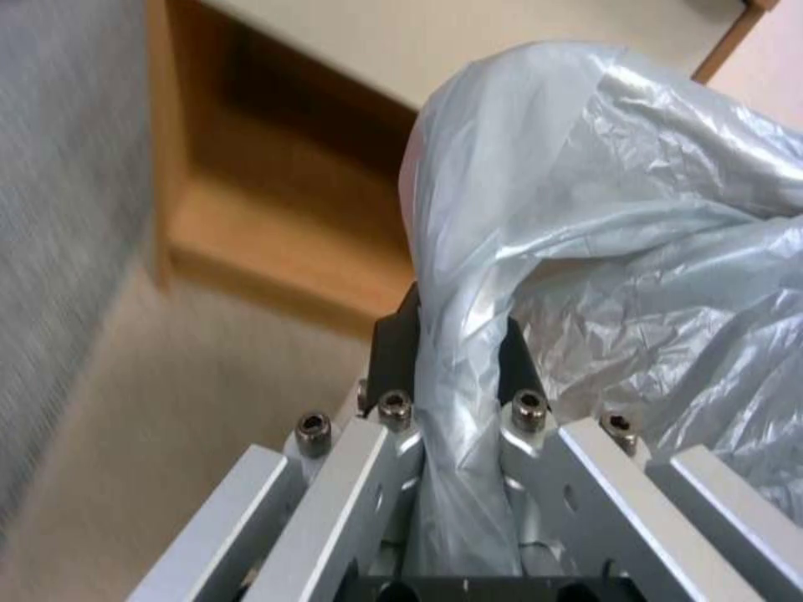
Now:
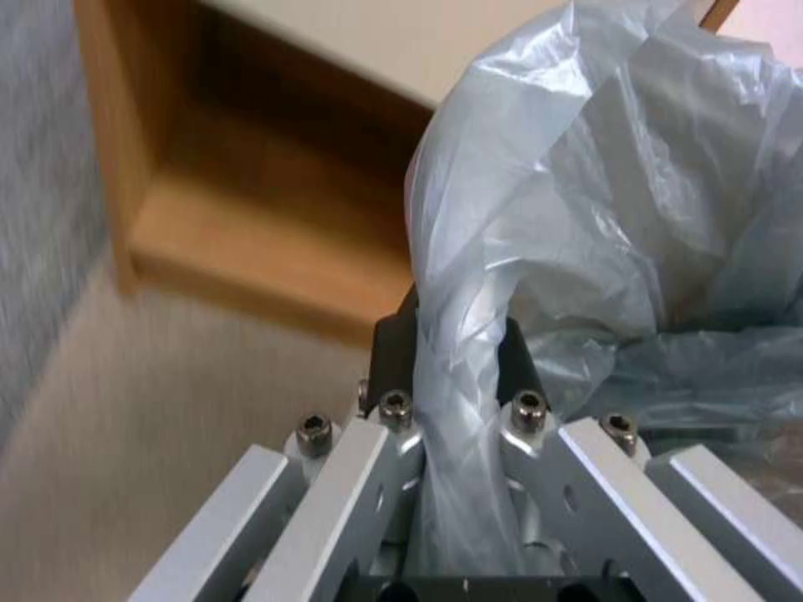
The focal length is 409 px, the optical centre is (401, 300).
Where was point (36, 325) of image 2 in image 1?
[81, 312]
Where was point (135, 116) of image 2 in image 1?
[180, 124]
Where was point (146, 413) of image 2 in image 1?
[181, 396]
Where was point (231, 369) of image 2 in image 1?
[256, 358]
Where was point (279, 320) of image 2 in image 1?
[301, 314]
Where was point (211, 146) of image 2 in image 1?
[239, 149]
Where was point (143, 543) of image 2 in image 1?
[180, 513]
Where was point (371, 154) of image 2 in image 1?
[387, 159]
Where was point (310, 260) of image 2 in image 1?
[331, 259]
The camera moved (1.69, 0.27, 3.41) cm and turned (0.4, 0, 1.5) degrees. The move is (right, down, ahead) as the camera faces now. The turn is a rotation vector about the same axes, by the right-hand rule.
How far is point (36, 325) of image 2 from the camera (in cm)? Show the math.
Same point in image 1: (81, 312)
Lens distortion: small
With the camera's turn undone = (81, 312) rotated by (-0.4, 0, -1.5) degrees = (81, 323)
Parallax in x = 81 − 36 = 45 px
Pixels from centre = 81 − 401 = -320 px
Depth = (focal length × move right − pixels from centre × move ahead) / parallax = (409 × 1.69 − (-320) × 3.41) / 45 = (691.21 − (-1091.2)) / 45 = 1782.41 / 45 = 39.6 cm
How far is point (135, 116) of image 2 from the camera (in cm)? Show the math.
Same point in image 1: (180, 124)
Lens distortion: small, but non-square pixels can throw off triangulation
Depth ≈ 33.6 cm
